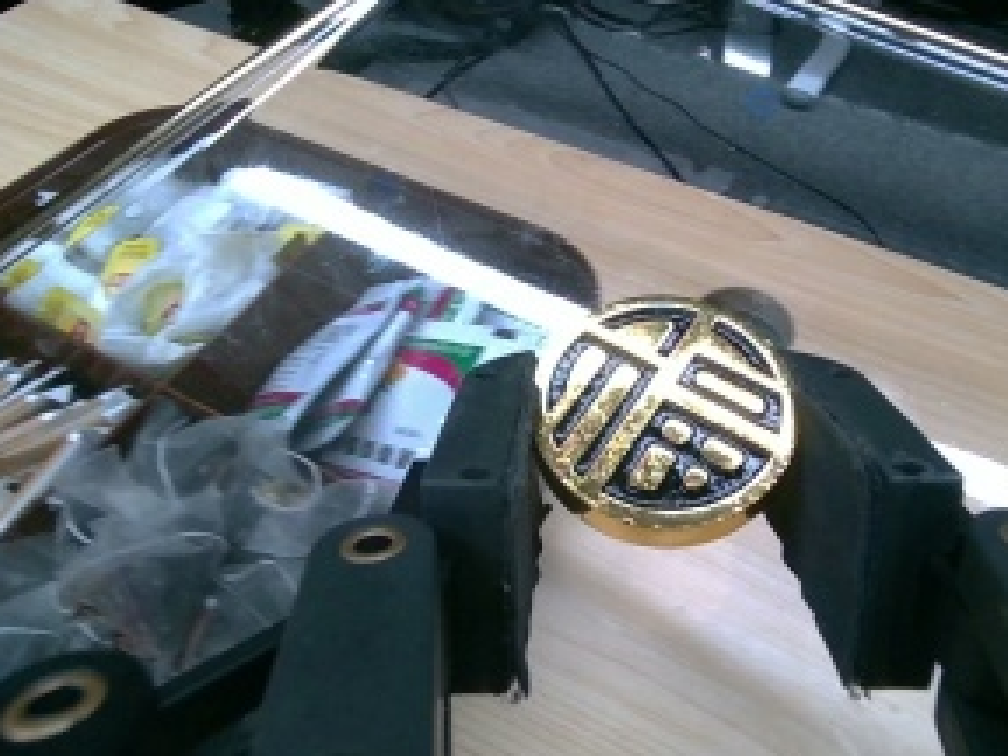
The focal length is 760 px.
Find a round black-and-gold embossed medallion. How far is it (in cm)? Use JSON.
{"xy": [666, 432], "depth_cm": 9.0}
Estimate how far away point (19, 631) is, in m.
0.219
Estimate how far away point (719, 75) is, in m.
1.677
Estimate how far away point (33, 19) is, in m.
0.516
